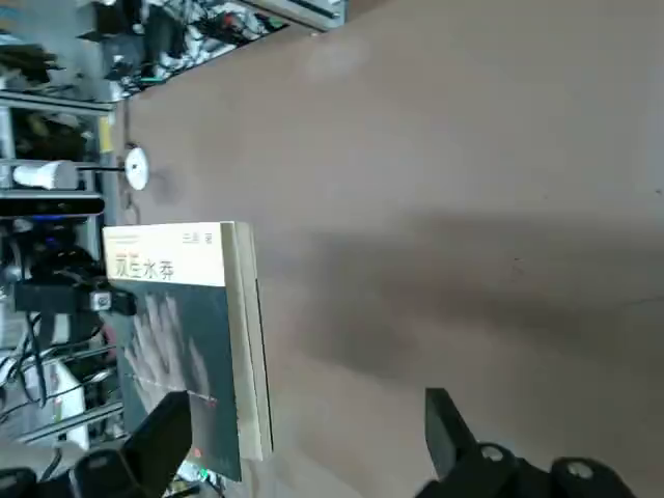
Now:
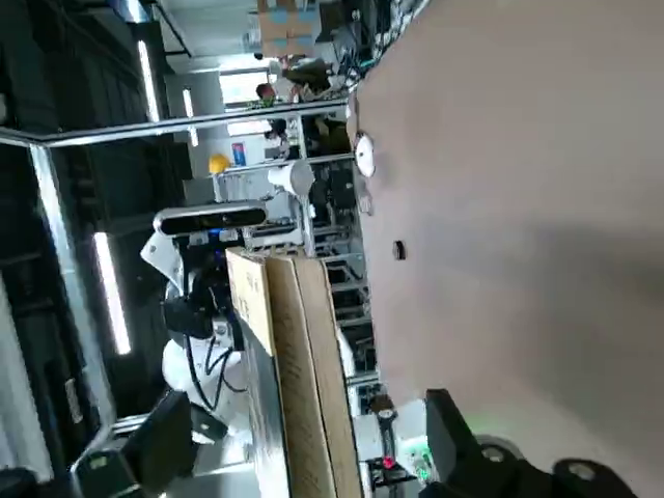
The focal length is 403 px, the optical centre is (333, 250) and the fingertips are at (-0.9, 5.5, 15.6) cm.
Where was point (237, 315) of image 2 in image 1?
[122, 285]
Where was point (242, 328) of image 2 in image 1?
[138, 292]
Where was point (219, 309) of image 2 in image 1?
[94, 284]
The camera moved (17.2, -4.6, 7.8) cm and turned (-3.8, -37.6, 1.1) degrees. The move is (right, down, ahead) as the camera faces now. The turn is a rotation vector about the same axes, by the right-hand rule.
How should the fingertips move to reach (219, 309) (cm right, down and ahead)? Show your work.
Match in image 1: (94, 284)
Lens distortion: small
Corrected for the turn = (94, 284) rotated by (3.8, 37.6, -1.1) degrees = (383, 255)
Disparity in x = 383 − 219 = 164 px
Pixels from centre = 383 − 333 = 50 px
Depth = (focal length × move right − pixels from centre × move ahead) ÷ disparity = (403 × 17.2 − 50 × 7.8) ÷ 164 = (6931.6 − 390) ÷ 164 = 6541.6 ÷ 164 = 39.9 cm
Right of the camera = (x − centre x) × depth ÷ focal length = (219 − 333) × 39.9 ÷ 403 = -11.3 cm
Down from the camera = (y − centre y) × depth ÷ focal length = (309 − 250) × 39.9 ÷ 403 = 5.8 cm
From the fingertips = (right, down, depth) − fingertips = (-11.3, 5.8, 39.9) − (-0.9, 5.5, 15.6) = (-10.4, 0.3, 24.3) cm
Between the fingers? no
